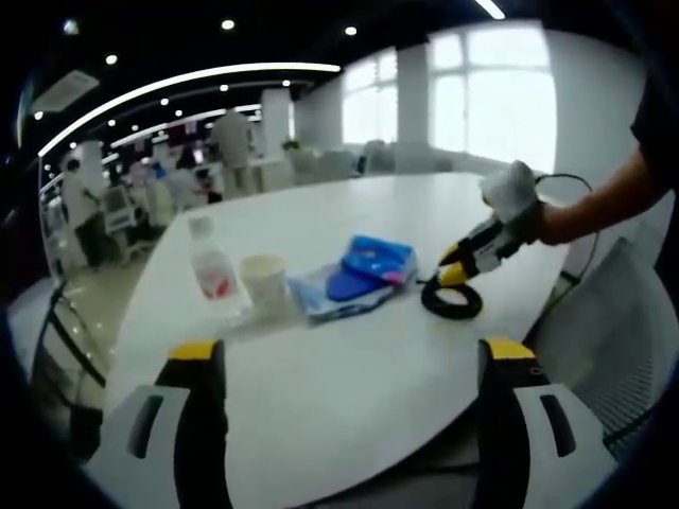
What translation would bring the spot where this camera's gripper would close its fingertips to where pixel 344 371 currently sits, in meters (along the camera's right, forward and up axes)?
(-0.002, 0.123, -0.099)

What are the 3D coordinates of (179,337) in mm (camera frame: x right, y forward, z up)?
(-272, 269, -143)

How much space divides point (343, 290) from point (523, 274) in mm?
418

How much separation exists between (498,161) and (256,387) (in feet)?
9.201

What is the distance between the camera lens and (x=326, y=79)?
4.252 m

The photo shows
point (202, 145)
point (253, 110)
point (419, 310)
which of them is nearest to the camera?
point (419, 310)

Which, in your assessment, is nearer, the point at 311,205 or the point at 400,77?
the point at 311,205

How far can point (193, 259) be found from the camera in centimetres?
24.9

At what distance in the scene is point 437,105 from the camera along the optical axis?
242.0cm

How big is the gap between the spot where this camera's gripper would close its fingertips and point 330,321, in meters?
0.211

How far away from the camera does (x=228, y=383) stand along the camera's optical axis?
217 millimetres

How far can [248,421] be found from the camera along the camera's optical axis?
176mm

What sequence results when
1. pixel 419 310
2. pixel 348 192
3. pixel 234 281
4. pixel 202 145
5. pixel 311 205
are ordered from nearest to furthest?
1. pixel 234 281
2. pixel 419 310
3. pixel 311 205
4. pixel 348 192
5. pixel 202 145

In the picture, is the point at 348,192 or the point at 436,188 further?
the point at 436,188

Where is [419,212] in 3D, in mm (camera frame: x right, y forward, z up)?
(259, 774, 133)

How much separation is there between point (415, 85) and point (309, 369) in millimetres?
3492

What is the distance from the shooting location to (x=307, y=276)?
41.0cm

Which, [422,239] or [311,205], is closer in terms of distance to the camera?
[422,239]

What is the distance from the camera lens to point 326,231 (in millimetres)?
626

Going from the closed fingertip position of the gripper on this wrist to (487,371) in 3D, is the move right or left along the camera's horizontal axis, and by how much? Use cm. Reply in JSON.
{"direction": "right", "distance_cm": 6.5}

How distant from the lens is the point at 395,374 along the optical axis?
0.786 feet

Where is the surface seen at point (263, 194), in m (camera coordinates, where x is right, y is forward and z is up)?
(-0.429, 1.074, 0.282)

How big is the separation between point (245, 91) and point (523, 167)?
6.344m

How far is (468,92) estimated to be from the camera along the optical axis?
1970mm

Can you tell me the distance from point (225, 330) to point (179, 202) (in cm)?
259.6

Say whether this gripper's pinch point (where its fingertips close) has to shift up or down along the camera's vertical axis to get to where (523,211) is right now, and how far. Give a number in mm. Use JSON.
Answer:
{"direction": "up", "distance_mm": 94}

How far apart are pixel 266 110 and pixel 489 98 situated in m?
5.006
